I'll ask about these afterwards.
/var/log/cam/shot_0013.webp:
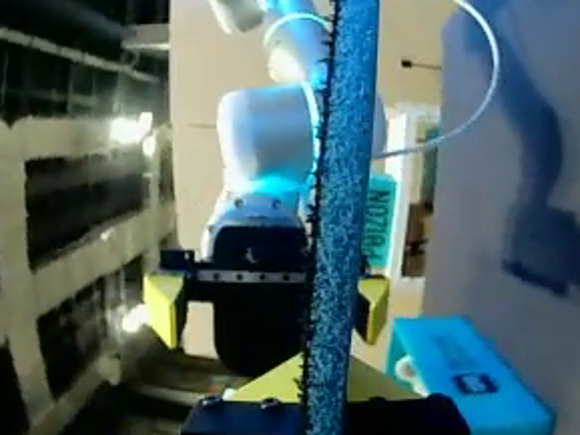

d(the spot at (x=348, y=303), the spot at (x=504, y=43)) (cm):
70
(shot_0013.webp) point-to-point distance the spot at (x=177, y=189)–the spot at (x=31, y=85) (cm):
397
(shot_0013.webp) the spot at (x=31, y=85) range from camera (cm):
473
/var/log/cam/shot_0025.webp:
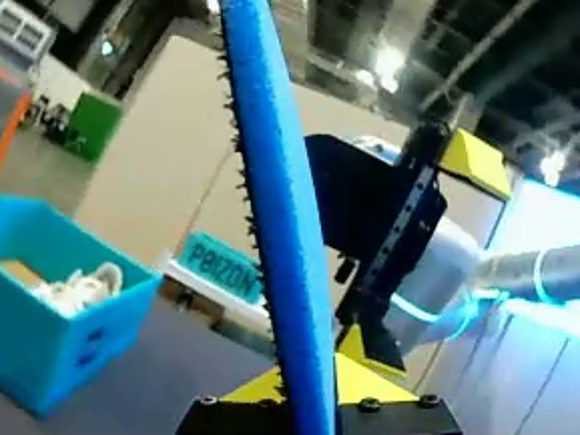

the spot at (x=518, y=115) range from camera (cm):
678
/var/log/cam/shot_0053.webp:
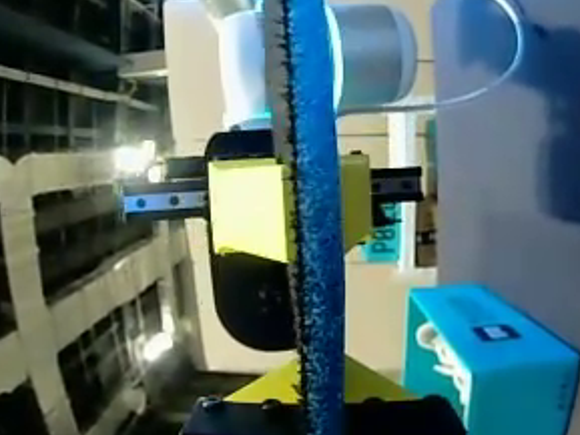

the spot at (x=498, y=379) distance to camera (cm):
38
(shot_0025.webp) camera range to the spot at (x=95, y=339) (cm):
50
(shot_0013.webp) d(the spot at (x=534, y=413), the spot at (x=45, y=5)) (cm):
627
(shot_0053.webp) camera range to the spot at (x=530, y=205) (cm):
52
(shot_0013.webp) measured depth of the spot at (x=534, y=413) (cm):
40
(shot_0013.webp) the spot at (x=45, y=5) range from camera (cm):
451
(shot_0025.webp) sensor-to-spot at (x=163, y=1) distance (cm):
736
